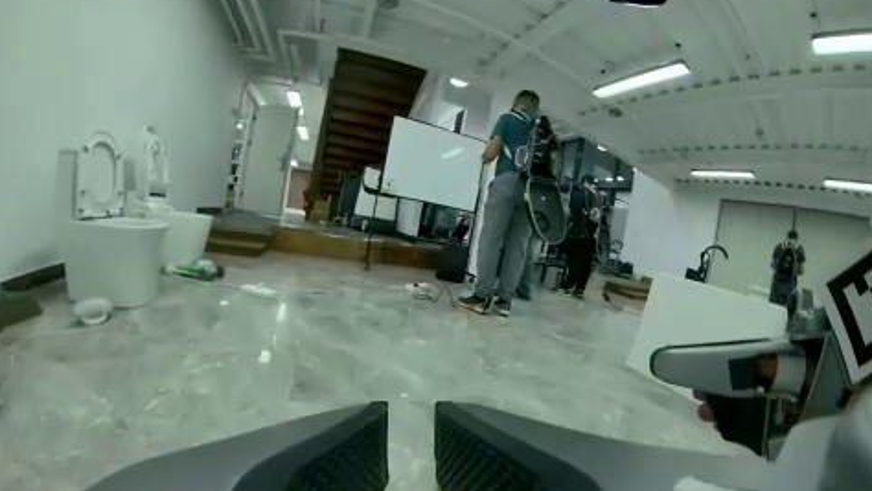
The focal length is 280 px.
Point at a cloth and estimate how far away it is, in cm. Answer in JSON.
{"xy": [504, 239], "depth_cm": 196.8}
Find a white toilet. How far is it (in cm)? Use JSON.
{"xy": [184, 239], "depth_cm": 154.5}
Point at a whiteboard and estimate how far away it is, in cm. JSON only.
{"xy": [435, 164], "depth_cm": 294.8}
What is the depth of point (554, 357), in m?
1.339
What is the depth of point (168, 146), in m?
1.940
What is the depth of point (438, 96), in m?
3.286
